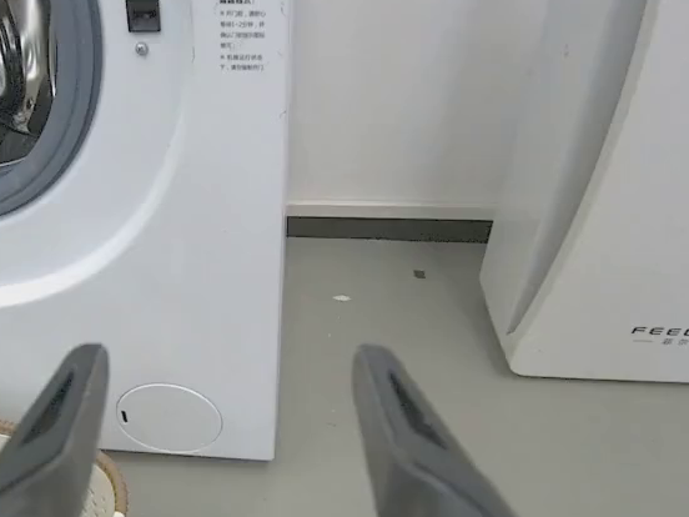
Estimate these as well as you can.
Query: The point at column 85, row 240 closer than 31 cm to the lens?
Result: No.
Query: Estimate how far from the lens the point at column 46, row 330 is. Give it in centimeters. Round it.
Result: 54 cm.
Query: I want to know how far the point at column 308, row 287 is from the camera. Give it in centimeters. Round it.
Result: 98 cm.
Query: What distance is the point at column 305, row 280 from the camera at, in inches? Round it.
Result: 39 in.
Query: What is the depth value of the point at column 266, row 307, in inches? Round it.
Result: 21 in.
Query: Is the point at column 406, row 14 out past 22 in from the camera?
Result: Yes.
